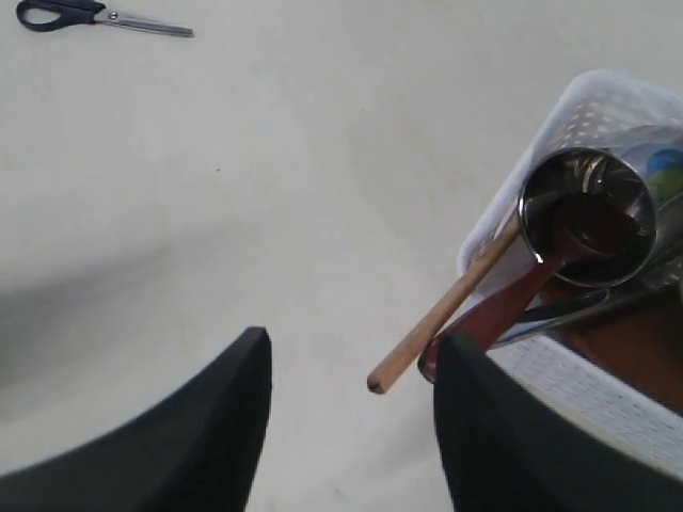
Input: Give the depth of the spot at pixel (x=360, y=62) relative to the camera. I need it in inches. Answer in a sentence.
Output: The depth at the spot at pixel (x=360, y=62) is 16.3 inches.
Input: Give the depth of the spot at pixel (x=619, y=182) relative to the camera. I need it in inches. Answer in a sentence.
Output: The depth at the spot at pixel (x=619, y=182) is 9.8 inches.
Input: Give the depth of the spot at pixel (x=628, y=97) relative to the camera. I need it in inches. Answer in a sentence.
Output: The depth at the spot at pixel (x=628, y=97) is 10.8 inches.
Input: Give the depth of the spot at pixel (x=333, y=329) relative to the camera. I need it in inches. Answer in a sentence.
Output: The depth at the spot at pixel (x=333, y=329) is 12.5 inches.
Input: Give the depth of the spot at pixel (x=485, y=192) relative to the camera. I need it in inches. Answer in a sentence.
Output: The depth at the spot at pixel (x=485, y=192) is 13.8 inches.
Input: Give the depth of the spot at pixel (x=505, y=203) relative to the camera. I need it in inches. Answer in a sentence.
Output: The depth at the spot at pixel (x=505, y=203) is 10.3 inches.
